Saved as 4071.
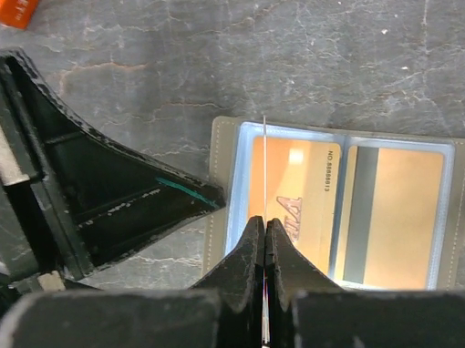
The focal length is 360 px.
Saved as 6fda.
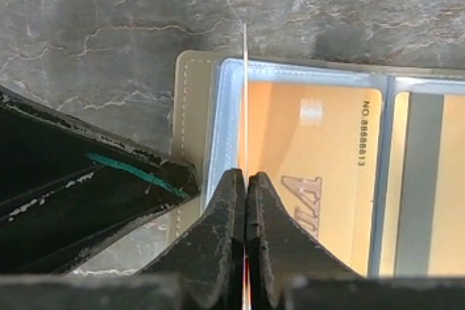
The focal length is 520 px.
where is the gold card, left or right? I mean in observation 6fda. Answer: right
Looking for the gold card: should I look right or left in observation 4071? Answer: right
